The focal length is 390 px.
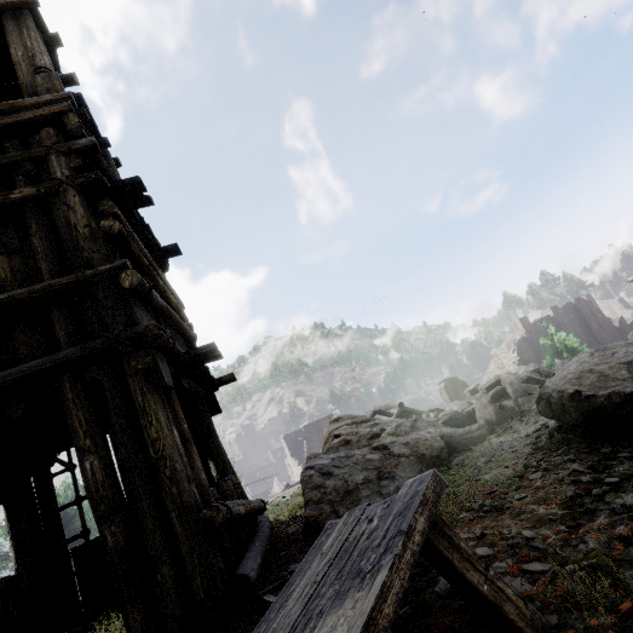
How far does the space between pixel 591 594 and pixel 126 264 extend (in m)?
4.85

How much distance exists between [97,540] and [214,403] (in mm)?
2944

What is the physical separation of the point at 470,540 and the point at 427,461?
9.29ft

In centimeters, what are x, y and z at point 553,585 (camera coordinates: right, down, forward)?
(132, 149, 203)

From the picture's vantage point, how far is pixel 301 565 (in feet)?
8.53

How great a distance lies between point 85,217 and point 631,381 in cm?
626

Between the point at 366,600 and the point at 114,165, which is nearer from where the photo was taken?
the point at 366,600

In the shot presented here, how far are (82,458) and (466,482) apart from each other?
4132 mm

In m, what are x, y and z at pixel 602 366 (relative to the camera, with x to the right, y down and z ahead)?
(3.23, 0.57, 4.22)

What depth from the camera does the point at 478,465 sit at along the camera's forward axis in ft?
15.6

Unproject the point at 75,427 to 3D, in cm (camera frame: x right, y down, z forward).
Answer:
(-238, 112, 390)

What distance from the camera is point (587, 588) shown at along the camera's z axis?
178 centimetres

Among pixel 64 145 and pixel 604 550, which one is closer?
pixel 604 550

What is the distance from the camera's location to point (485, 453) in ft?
16.8

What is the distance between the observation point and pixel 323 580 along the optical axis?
6.41 feet

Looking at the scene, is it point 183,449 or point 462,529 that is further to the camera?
point 183,449

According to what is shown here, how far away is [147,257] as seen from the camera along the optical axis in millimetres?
6139

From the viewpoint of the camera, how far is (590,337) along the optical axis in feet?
135

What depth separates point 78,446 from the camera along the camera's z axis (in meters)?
3.85

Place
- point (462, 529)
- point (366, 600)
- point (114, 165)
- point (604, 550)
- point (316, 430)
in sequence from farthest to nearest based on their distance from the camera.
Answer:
1. point (316, 430)
2. point (114, 165)
3. point (462, 529)
4. point (604, 550)
5. point (366, 600)

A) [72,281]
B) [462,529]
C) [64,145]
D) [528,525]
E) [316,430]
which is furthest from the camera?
[316,430]

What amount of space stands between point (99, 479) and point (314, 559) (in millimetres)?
2377

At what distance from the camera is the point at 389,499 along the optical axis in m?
2.11
